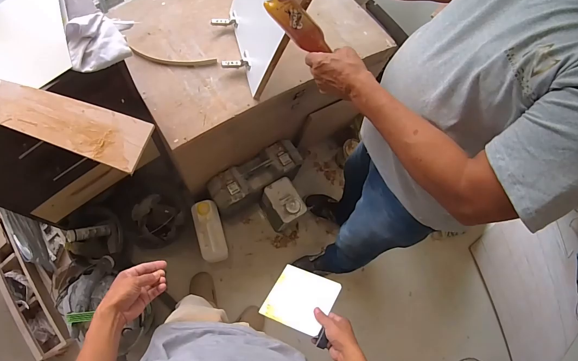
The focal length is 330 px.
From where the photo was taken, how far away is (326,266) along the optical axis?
4.144 ft

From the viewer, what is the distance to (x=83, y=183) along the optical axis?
0.96 m

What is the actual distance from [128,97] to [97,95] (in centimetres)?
12.9

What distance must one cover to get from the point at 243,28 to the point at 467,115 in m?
0.68

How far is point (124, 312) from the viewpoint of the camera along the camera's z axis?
1.513 ft

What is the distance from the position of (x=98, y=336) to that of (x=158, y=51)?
2.576ft

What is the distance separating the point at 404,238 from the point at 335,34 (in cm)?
63.3

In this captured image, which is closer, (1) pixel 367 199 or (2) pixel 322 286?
(2) pixel 322 286

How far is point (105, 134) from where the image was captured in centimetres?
54.7

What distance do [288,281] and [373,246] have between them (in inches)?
11.37

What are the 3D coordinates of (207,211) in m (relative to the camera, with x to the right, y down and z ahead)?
(-0.284, 0.105, 1.140)

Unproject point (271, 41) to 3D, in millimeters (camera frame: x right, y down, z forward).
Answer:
(-38, -374, 839)

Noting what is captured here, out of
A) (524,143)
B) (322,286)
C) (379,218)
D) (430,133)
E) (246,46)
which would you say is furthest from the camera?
(246,46)

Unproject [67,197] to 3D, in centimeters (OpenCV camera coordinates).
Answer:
(-74.6, 3.7, 95.1)

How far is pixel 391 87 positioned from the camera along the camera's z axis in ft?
1.77

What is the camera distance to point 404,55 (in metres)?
0.51

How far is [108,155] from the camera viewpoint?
0.54 m

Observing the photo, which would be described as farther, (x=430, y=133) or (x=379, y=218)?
(x=379, y=218)

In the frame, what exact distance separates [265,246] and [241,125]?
2.078ft

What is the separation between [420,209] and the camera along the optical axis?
654mm

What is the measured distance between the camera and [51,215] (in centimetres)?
96.2

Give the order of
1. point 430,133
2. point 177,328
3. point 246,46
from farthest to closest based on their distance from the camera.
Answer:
1. point 246,46
2. point 177,328
3. point 430,133

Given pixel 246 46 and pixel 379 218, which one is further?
pixel 246 46
